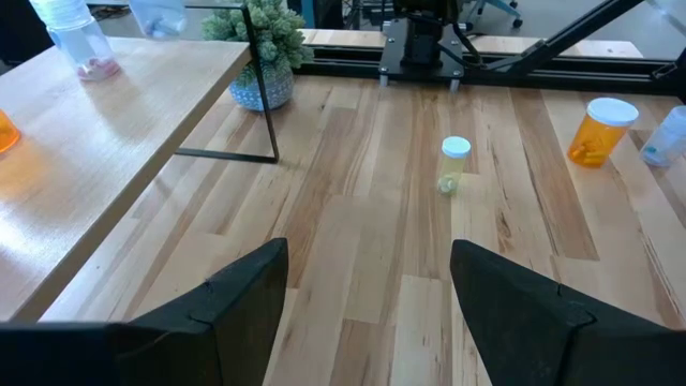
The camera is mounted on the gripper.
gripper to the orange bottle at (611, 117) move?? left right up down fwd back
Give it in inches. right 10.3 inches / up 0.4 inches / forward 10.3 inches
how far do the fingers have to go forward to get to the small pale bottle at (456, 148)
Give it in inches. around 9.2 inches
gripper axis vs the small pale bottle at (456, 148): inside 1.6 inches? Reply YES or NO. NO
